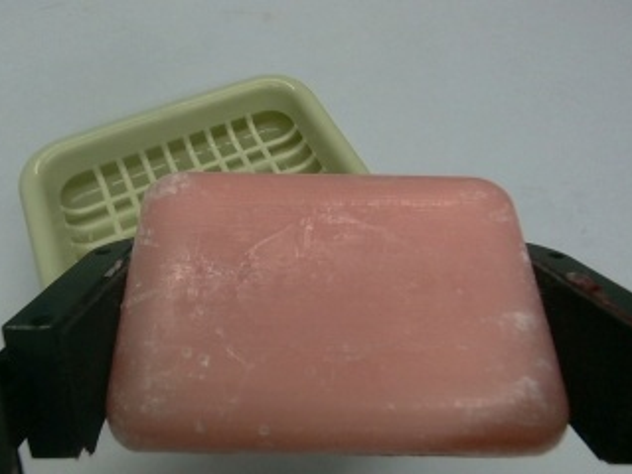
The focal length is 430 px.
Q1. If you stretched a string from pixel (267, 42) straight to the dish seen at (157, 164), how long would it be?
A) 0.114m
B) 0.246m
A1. A) 0.114m

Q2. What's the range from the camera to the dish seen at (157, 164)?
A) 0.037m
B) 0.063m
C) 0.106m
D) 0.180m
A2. D) 0.180m

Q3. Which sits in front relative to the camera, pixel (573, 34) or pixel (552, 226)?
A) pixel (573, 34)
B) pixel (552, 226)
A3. B) pixel (552, 226)

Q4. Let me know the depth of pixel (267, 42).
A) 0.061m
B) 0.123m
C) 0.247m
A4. C) 0.247m

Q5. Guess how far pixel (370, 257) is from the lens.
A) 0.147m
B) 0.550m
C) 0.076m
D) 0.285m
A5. C) 0.076m

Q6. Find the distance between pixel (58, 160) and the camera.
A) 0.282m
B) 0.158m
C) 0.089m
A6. B) 0.158m

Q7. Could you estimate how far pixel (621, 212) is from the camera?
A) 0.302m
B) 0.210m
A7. B) 0.210m

